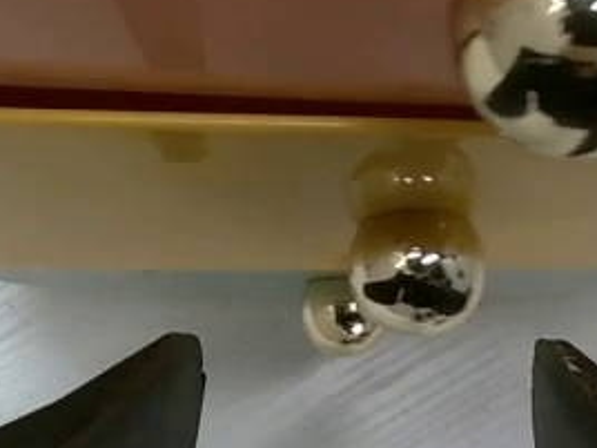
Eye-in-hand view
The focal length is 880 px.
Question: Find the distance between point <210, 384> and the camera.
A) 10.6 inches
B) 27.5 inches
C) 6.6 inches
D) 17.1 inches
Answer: A

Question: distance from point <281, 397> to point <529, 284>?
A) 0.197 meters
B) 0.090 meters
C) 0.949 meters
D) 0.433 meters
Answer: B

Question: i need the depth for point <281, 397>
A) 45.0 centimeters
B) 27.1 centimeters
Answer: B

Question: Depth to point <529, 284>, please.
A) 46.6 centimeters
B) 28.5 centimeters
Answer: B

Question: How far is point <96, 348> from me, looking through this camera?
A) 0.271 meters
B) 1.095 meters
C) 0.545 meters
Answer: A

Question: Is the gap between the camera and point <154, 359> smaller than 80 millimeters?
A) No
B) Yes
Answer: A

